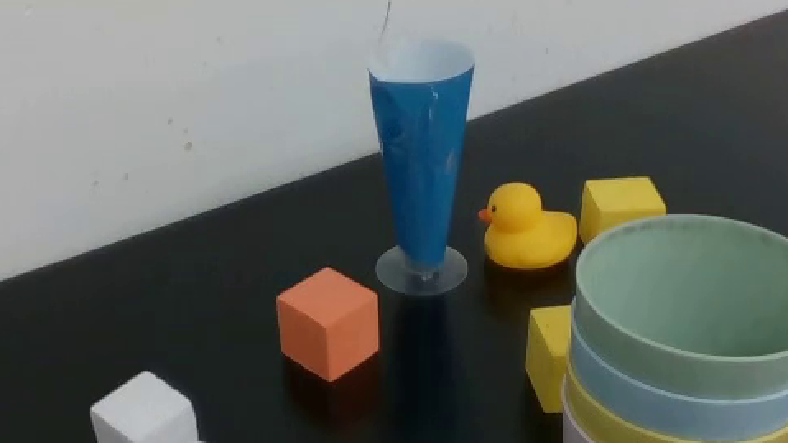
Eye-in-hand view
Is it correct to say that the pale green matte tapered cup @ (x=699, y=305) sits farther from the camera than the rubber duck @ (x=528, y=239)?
No
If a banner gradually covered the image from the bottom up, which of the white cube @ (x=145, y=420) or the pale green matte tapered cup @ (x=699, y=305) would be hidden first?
The white cube
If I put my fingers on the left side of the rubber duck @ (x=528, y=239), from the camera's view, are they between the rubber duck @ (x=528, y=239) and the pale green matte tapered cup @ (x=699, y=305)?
No
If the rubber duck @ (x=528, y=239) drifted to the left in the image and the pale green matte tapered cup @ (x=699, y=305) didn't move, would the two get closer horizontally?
No
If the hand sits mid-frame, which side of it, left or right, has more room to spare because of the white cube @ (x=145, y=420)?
Right
